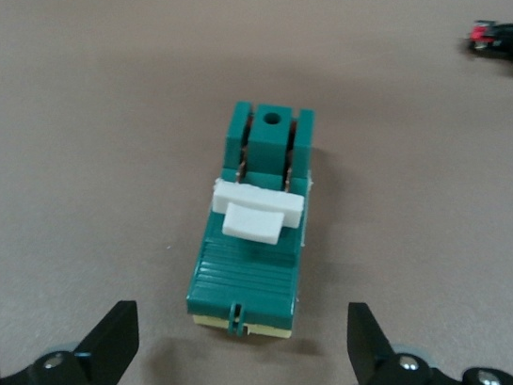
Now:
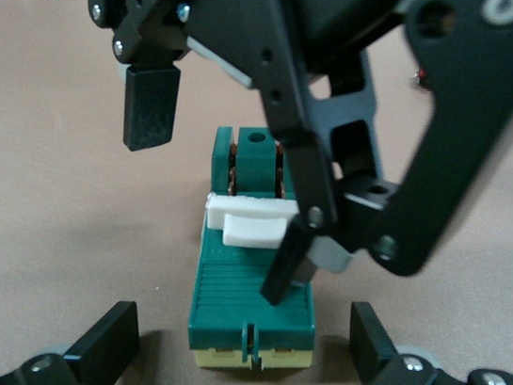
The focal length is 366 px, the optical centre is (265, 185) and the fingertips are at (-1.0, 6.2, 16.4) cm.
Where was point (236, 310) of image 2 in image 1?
[228, 290]
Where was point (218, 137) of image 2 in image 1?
[235, 114]
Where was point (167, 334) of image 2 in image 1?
[172, 291]
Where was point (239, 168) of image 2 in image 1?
[250, 150]
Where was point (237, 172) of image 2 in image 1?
[249, 153]
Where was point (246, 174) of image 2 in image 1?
[256, 156]
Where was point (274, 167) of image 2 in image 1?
[284, 152]
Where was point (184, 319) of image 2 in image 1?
[187, 283]
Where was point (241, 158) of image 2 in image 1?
[253, 141]
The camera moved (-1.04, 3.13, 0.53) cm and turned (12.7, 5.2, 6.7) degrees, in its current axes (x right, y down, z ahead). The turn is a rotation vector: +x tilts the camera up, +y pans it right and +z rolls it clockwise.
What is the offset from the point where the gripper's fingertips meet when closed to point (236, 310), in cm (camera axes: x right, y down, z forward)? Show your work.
Same point in image 1: (228, 290)
Lens distortion: small
Without the rotation = (228, 290) rotated by (-12.7, -5.2, -6.7) degrees = (208, 394)
Shift in y = 394 - 310 = 84 px
Pixels from centre = 394 - 185 = 209 px
Depth = (focal length * move down - pixels from centre * move ahead) / shift = (366 * 3.13 - 209 * 0.53) / 84 = (1145.58 - 110.77) / 84 = 1034.81 / 84 = 12.3 cm
Right of the camera = (x - centre x) * depth / focal length = (236 - 265) * 12.3 / 366 = -1.0 cm
Down from the camera = (y - centre y) * depth / focal length = (310 - 185) * 12.3 / 366 = 4.2 cm
From the fingertips = (right, down, depth) - fingertips = (-1.0, 4.2, 12.3) - (-1.0, 6.2, 16.4) = (0.0, -2.0, -4.1) cm
Is that point where the fingertips would close? no
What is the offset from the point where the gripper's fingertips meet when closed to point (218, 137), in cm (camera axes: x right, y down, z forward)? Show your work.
Same point in image 1: (235, 114)
Lens distortion: small
Without the rotation = (235, 114) rotated by (-12.7, -5.2, -6.7) degrees = (199, 201)
Shift in y = 201 - 137 = 64 px
Pixels from centre = 201 - 185 = 16 px
Depth = (focal length * move down - pixels from centre * move ahead) / shift = (366 * 3.13 - 16 * 0.53) / 64 = (1145.58 - 8.48) / 64 = 1137.1 / 64 = 17.8 cm
Right of the camera = (x - centre x) * depth / focal length = (218 - 265) * 17.8 / 366 = -2.3 cm
Down from the camera = (y - centre y) * depth / focal length = (137 - 185) * 17.8 / 366 = -2.3 cm
From the fingertips = (right, down, depth) - fingertips = (-2.3, -2.3, 17.8) - (-1.0, 6.2, 16.4) = (-1.3, -8.5, 1.4) cm
Is that point where the fingertips would close? no
